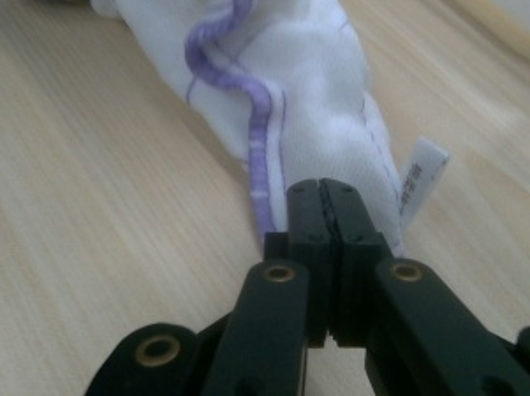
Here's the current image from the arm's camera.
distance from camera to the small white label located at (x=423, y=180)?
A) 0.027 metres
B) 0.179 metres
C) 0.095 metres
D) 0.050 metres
C
